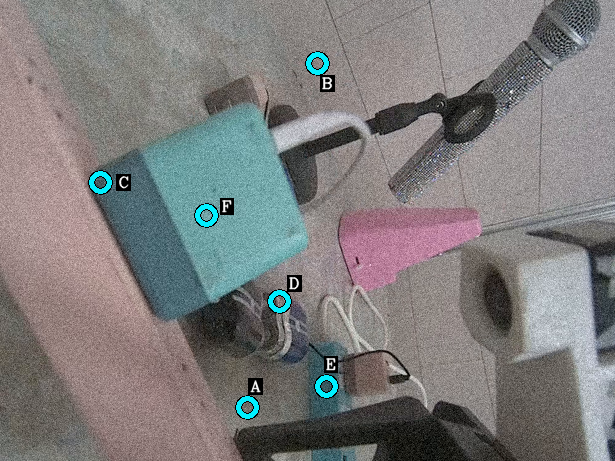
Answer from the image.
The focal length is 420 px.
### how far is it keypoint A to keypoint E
Around 14.2 centimetres.

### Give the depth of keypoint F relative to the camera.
Around 9.5 centimetres.

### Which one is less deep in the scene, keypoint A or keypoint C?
Keypoint C.

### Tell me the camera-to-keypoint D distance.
Around 32.9 centimetres.

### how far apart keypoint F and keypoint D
Around 24.1 centimetres.

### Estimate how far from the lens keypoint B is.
Around 66.6 centimetres.

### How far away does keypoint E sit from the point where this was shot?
Around 41.4 centimetres.

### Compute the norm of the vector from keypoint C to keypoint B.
Around 62.1 centimetres.

